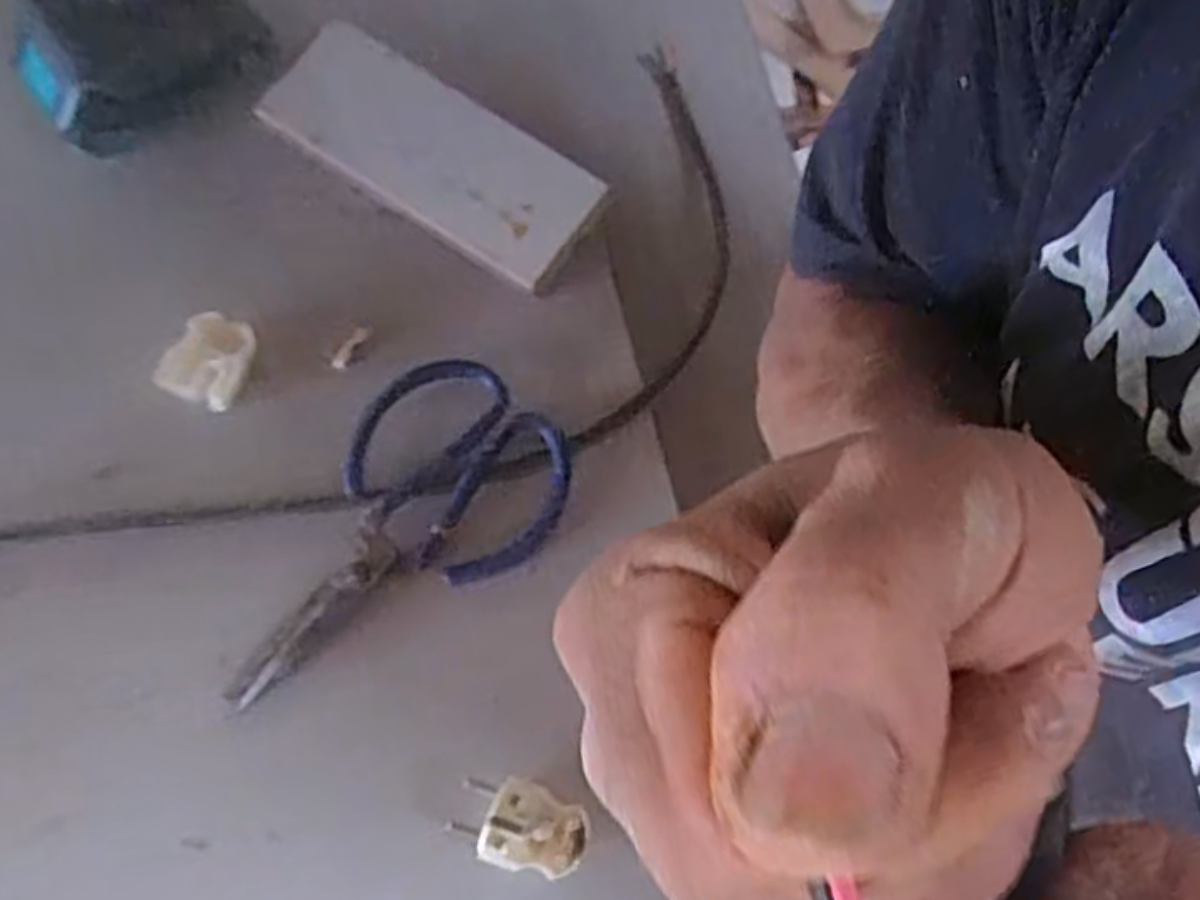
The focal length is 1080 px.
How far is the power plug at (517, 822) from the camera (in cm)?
48.2
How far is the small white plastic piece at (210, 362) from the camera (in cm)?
53.1
